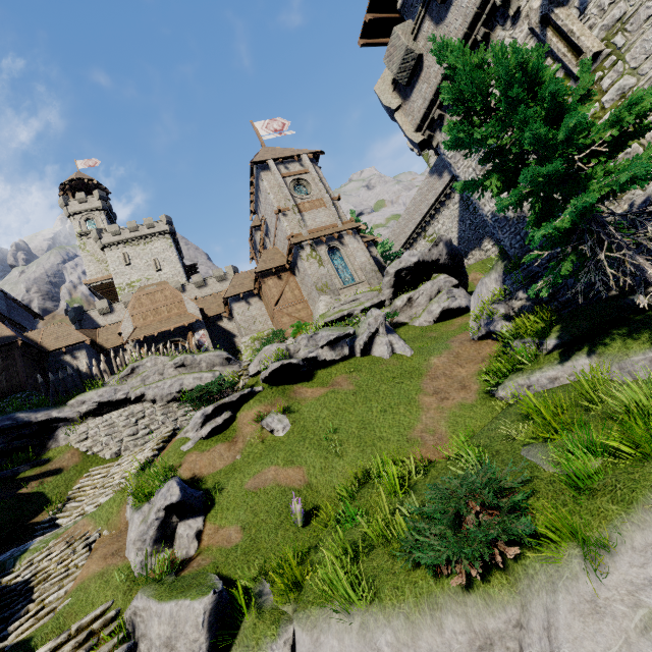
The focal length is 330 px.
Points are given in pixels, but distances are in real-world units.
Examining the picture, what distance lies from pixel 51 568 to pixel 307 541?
7.33 metres

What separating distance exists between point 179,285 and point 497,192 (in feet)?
141

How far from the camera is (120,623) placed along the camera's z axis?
22.3 ft

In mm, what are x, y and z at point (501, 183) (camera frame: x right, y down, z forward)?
(5197, -4203, 9641)

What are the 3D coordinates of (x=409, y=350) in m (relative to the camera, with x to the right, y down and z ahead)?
(4.11, 1.24, 16.16)

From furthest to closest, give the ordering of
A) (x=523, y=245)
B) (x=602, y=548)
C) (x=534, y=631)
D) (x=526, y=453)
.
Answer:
1. (x=523, y=245)
2. (x=526, y=453)
3. (x=534, y=631)
4. (x=602, y=548)

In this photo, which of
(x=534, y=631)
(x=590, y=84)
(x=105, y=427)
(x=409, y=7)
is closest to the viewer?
(x=534, y=631)

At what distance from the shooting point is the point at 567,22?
31.3 ft

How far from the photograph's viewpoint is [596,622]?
358 cm

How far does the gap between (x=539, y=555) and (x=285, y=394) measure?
10965 mm

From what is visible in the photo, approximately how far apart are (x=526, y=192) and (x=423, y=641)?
8.85 m

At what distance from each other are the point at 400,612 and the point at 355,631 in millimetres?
837

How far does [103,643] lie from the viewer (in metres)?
6.82

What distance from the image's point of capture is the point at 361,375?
1484 cm

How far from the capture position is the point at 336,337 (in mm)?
15969

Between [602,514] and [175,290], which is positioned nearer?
[602,514]

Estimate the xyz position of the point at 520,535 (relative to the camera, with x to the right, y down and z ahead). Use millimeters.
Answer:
(2514, 2712, 4223)

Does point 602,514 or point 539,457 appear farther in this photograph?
point 539,457

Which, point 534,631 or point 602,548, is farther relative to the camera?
point 534,631

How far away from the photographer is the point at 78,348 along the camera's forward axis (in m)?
26.3

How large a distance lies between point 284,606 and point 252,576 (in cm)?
113

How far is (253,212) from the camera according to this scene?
35.1m

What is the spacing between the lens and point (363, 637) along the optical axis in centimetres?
483
